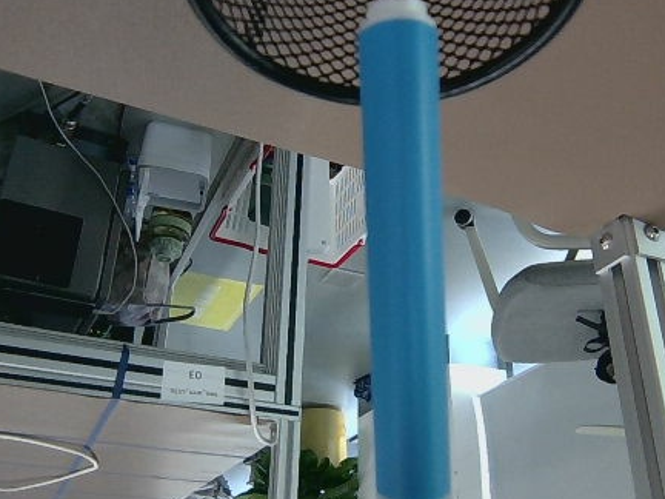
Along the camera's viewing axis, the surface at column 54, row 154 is 144.6 centimeters out.
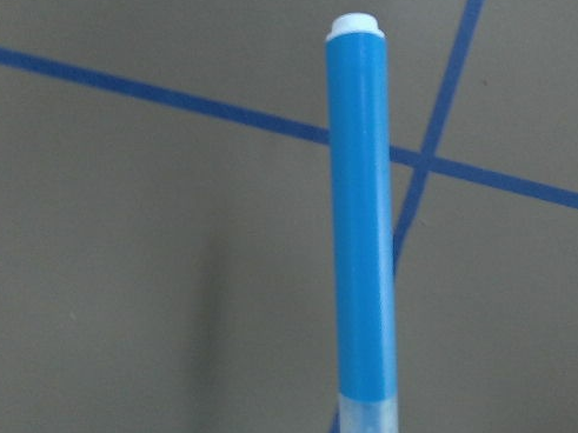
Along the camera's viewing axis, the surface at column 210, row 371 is 37.0 centimeters out.
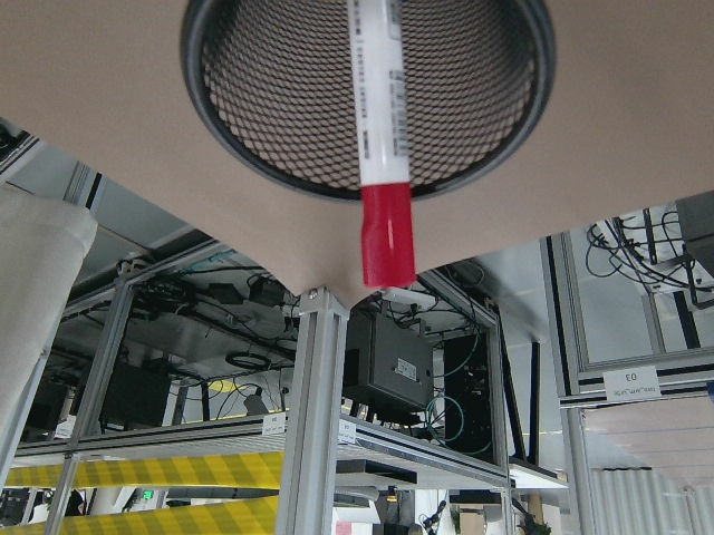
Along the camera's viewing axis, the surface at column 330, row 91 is 15.9 centimeters out.
